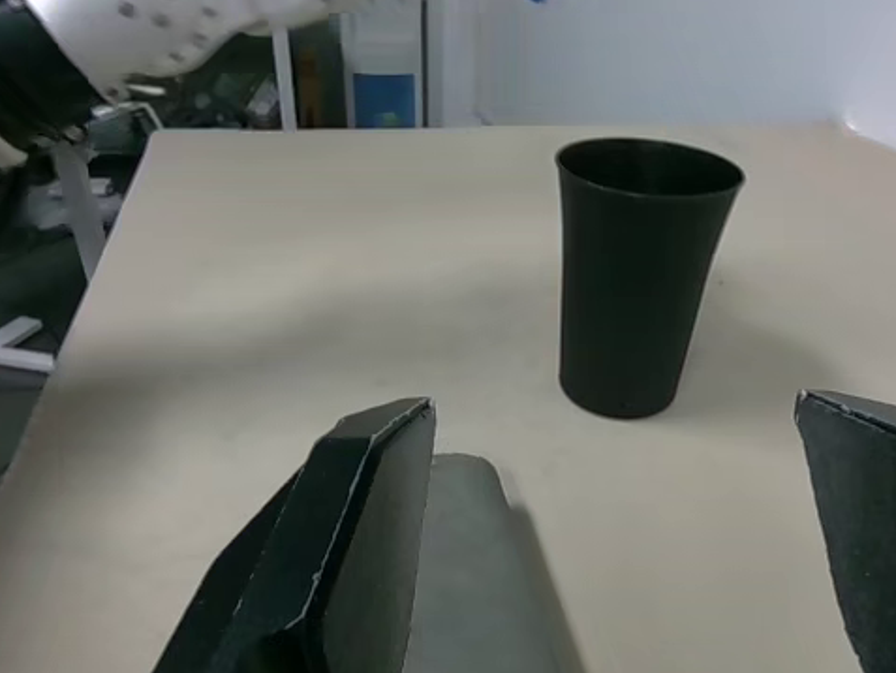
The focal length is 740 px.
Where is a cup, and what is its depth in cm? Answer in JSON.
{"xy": [647, 277], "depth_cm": 30.6}
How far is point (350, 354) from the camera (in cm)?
37.6
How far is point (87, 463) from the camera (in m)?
0.29
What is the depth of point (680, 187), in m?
0.34
